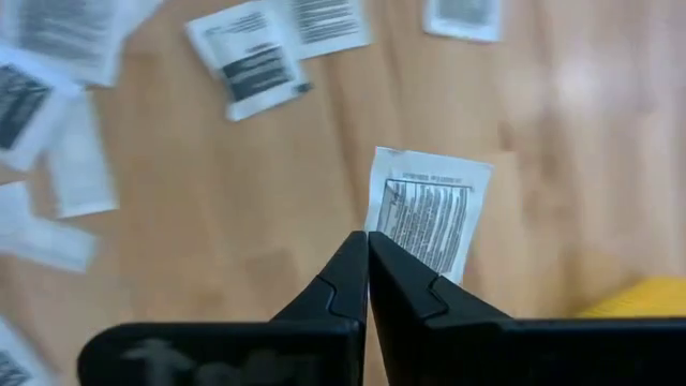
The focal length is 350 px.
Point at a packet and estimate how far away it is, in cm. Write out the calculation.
Position in the image: (243, 48)
Edge pixels: (212, 73), (285, 39)
Size in pixels = sqrt((285 - 212)**2 + (73 - 39)**2) = 81 px
Physical size ~ 4.5 cm
Depth = focal length * physical size / size in pixels = 350 * 4.5 / 81 = 19.4 cm
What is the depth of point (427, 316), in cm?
6.1
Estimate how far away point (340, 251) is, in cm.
9.0
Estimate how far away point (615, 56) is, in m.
0.279
